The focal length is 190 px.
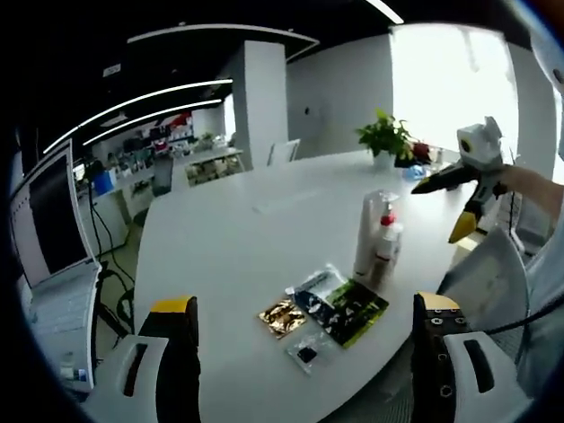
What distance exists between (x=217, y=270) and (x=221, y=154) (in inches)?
88.92

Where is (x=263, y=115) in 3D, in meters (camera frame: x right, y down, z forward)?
(-0.294, -1.410, 2.543)

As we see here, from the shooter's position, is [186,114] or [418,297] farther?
[186,114]

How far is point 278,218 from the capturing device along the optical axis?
1.937 ft

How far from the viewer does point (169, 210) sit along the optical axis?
751 mm

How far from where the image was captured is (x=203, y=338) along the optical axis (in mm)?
245

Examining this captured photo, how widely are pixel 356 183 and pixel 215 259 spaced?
2.251 ft

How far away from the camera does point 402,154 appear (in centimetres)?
94.6

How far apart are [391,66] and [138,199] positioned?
3927 millimetres

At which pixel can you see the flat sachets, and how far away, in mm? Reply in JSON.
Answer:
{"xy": [339, 310], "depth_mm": 274}

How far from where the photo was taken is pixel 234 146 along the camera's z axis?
3.10 metres

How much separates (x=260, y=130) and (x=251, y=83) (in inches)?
29.01

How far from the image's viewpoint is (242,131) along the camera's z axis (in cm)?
272.0

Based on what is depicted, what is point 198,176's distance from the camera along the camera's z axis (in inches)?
153.31

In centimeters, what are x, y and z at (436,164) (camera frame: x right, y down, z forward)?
(132.3, -42.1, 120.4)

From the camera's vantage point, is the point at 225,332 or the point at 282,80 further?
the point at 282,80

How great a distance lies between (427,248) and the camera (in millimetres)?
369

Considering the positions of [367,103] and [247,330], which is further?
[367,103]
